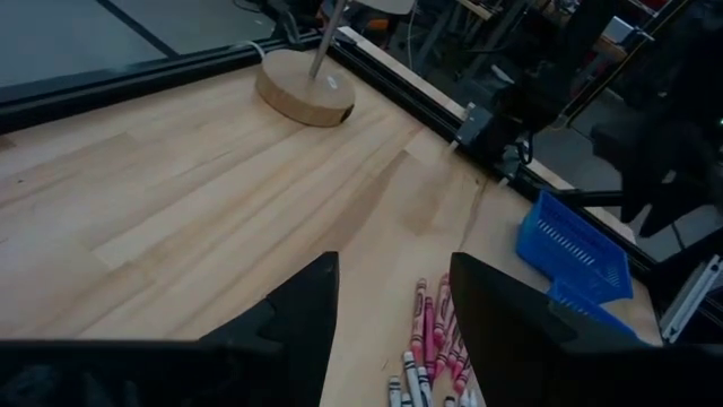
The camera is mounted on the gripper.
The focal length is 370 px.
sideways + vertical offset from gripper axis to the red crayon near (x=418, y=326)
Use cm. 4.1 centimetres right, 17.1 centimetres down
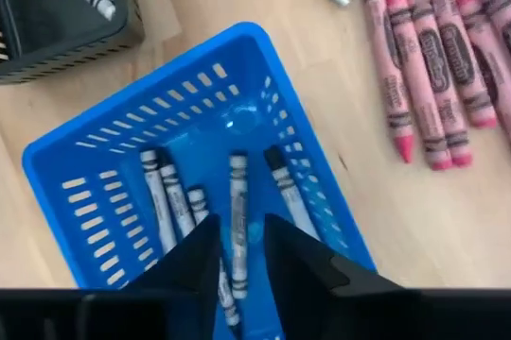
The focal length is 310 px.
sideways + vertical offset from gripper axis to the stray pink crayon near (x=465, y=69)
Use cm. 10.0 centimetres right, 5.1 centimetres up
